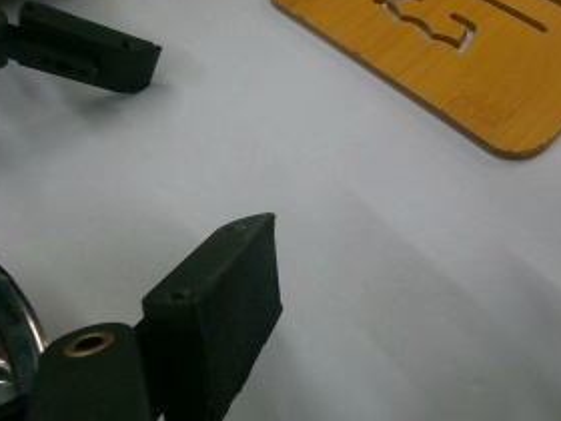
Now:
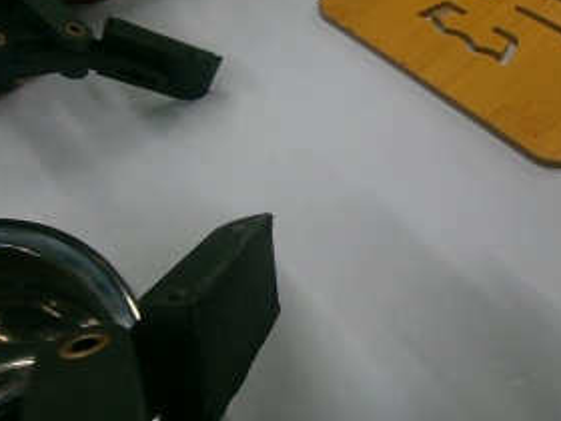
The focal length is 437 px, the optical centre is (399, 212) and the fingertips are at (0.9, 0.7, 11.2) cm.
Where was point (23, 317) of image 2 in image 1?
out of view
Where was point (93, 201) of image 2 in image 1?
[20, 204]
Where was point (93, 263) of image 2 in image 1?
out of view
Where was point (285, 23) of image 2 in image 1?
[233, 10]
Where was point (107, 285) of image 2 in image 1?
[11, 305]
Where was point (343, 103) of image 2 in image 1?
[293, 94]
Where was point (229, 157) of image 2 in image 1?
[171, 154]
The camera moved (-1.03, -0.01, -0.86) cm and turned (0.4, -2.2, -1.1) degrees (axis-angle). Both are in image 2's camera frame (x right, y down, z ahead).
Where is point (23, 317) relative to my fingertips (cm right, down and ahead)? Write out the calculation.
Same point in image 1: out of view, so can't triangulate
Depth by eye ≈ 11.2 cm
Right of the camera ≈ -9.8 cm
Down from the camera ≈ 2.7 cm
Offset = (right, down, depth) − fingertips = (-9.8, 2.7, 11.2) − (0.9, 0.7, 11.2) = (-10.7, 2.0, 0.0) cm
Between the fingers? no
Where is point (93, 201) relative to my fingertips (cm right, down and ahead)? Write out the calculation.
Same point in image 1: (20, 204)
Lens distortion: small
Corrected for the turn = (20, 204) rotated by (-0.4, 2.2, 1.1) degrees = (49, 200)
Shift in x = 49 − 93 = -44 px
Pixels from centre = 49 − 399 = -350 px
Depth = (focal length × move right − pixels from centre × move ahead) / shift = (437 × (-1.03) − (-350) × (-0.86)) / (-44) = (-450.11 − 301) / (-44) = -751.11 / (-44) = 17.1 cm
Right of the camera = (x − centre x) × depth / focal length = (93 − 399) × 17.1 / 437 = -12.0 cm
Down from the camera = (y − centre y) × depth / focal length = (201 − 212) × 17.1 / 437 = -0.4 cm
Offset = (right, down, depth) − fingertips = (-12.0, -0.4, 17.1) − (0.9, 0.7, 11.2) = (-12.9, -1.1, 5.9) cm
Between the fingers? no
